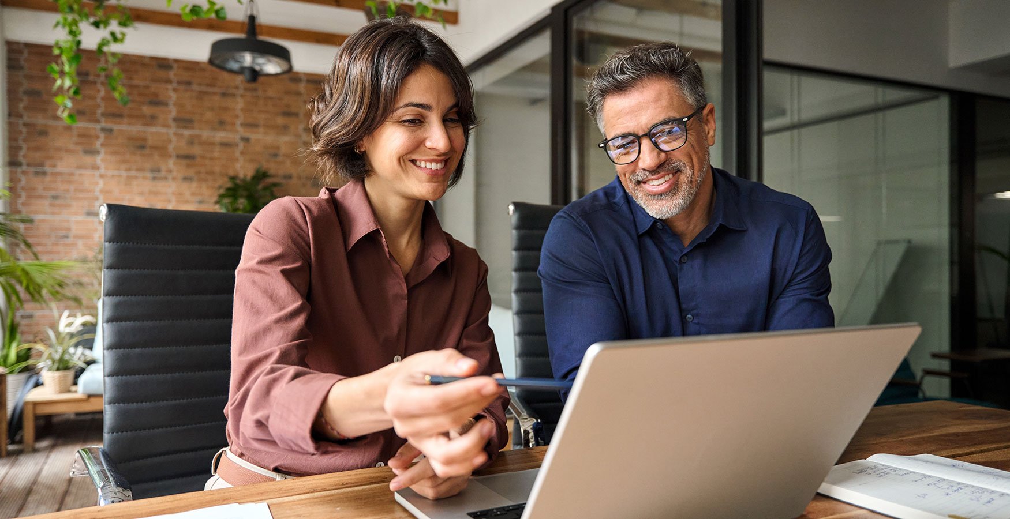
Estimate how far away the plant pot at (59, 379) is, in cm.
433.2
